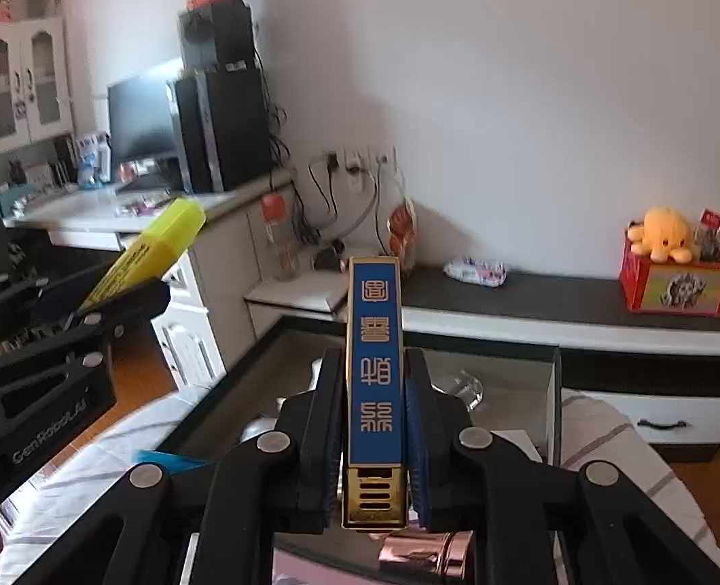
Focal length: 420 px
Please tell me the depth of the spot at pixel (193,196) as seen from the camera. Don't use digits.
Answer: one thousand one hundred fifty-five millimetres
Distance of the striped cloth at pixel (602,444) from the lens? Don't use digits.
Answer: two hundred eighty-eight millimetres
How far away from the viewer does the spot at pixel (273,381) sit? Don't use digits.
Answer: four hundred four millimetres
Measured from the camera, is the spot at pixel (210,216) farther than the spot at pixel (57,444)?
Answer: yep
Can you tell me whether the spot at pixel (572,286) or the spot at pixel (272,151) is closer to the camera?
Answer: the spot at pixel (572,286)
Find the distance between the striped cloth at pixel (602,444) and the spot at pixel (210,216). Don't use digits.
Answer: one thousand sixteen millimetres
